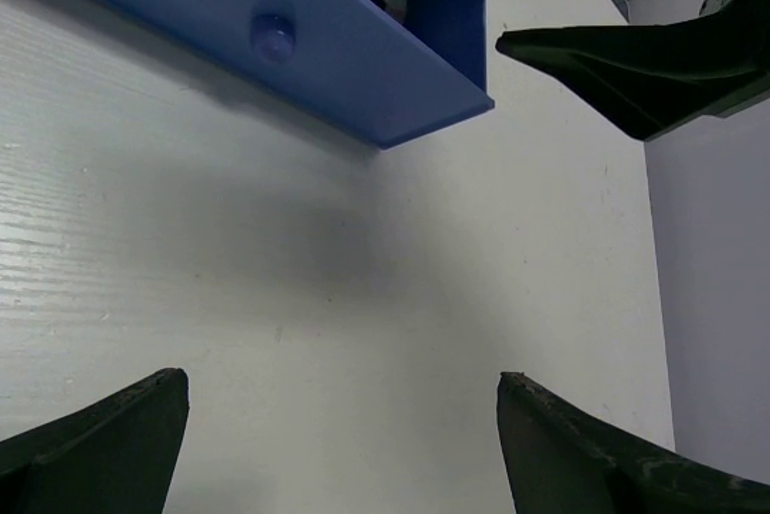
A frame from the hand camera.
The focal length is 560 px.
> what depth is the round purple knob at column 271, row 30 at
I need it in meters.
0.22 m or so.
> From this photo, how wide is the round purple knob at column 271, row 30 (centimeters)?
2 cm or so.
